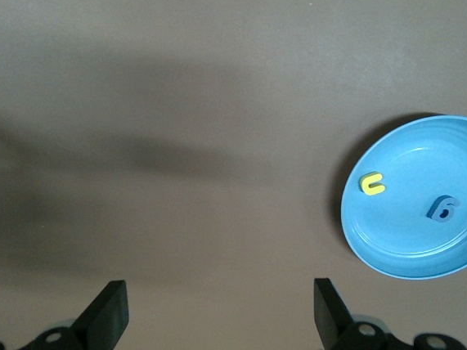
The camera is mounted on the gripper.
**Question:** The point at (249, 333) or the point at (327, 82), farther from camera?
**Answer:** The point at (249, 333).

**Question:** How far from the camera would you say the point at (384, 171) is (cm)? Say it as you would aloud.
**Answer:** Thirty-five centimetres.

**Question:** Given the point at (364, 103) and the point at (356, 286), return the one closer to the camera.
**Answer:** The point at (364, 103).

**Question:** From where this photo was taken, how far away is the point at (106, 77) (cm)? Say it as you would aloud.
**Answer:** Thirty-three centimetres.

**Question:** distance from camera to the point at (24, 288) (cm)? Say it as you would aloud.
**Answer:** Forty-three centimetres.

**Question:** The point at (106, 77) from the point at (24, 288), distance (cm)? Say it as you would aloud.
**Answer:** Thirty-one centimetres.

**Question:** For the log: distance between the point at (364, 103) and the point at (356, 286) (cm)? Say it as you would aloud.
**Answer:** Twenty-three centimetres.

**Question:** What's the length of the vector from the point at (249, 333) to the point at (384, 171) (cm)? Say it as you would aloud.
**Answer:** Twenty-eight centimetres.

